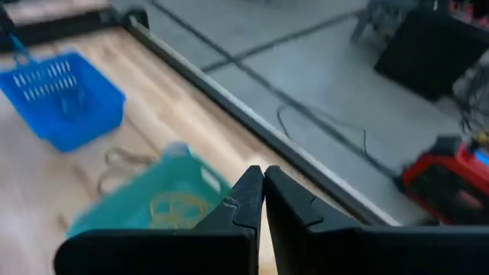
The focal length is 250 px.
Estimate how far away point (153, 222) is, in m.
0.297
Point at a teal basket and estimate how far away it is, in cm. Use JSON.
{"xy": [173, 194], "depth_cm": 32.3}
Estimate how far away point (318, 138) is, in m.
1.624
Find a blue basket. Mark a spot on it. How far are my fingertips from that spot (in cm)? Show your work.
Where the fingertips would meet: pixel (267, 178), depth ≈ 10.9 cm
Blue basket: pixel (66, 100), depth ≈ 39.9 cm
Ahead = object depth - fingertip depth = 39.9 - 10.9 = 29.0 cm
Right of the fingertips ≈ -29.6 cm
Down from the fingertips ≈ -7.6 cm
Straight-line distance = √(ahead² + right² + down²) = √(29.0² + (-29.6)² + (-7.6)²) = 42.1 cm
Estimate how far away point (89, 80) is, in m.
0.405
